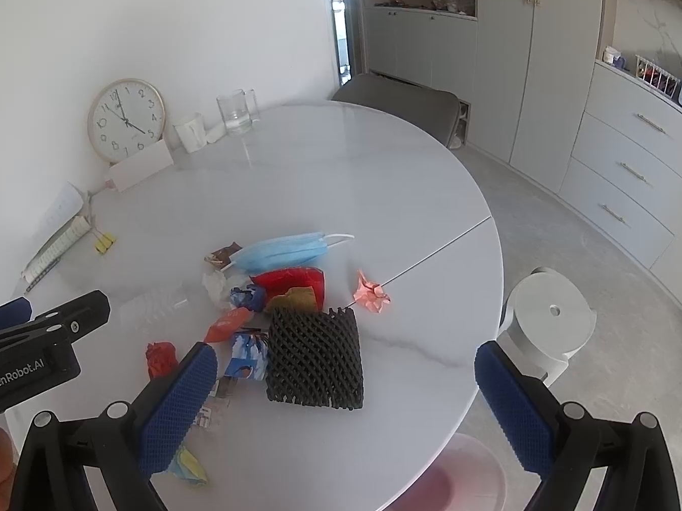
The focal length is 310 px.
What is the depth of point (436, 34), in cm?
172.0
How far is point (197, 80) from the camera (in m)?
0.757
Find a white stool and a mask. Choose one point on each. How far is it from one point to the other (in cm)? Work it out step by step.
White stool: at (549, 320), depth ~ 70.1 cm
Mask: at (299, 249), depth ~ 44.7 cm
Offset across the image ~ 64.2 cm
Depth offset = 70.1 - 44.7 = 25.4 cm
Total distance = sqrt(offset across the image**2 + depth offset**2) = sqrt(64.2**2 + 25.4**2) = 69.0 cm
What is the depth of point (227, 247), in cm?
49.3
